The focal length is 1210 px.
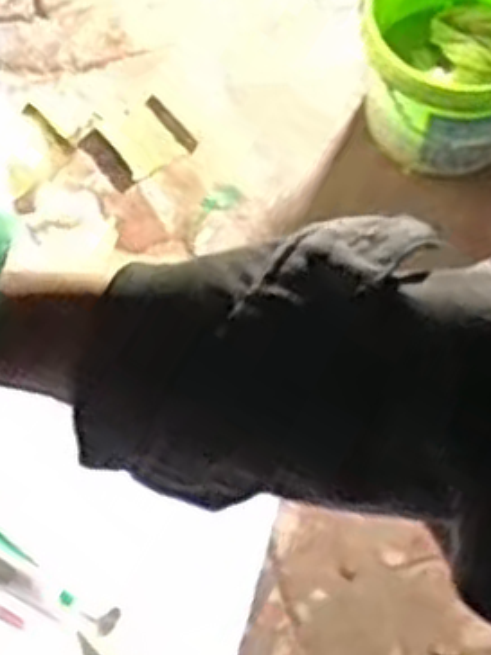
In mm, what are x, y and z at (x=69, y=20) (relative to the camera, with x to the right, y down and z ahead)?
(-238, -413, 1624)

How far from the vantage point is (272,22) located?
5.184ft

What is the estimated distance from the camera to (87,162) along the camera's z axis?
5.286 ft

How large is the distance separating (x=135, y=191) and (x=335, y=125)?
278 millimetres

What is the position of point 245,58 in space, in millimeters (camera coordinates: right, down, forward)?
(-2, -357, 1587)

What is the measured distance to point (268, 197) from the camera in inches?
63.05

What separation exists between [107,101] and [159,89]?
7.1cm

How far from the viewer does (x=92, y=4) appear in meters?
1.613

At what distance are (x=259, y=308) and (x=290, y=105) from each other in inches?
48.12

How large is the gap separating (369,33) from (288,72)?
25.7 cm

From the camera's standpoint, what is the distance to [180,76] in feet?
5.260

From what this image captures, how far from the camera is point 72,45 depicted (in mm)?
1621

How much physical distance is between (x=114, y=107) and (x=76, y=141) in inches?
2.63

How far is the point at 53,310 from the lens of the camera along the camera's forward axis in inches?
15.56

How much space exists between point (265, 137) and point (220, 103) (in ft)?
0.246

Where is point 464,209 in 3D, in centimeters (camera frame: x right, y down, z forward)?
(29.1, -15.6, 158.3)

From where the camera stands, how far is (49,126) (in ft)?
5.275

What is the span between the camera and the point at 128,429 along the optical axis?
0.410 metres
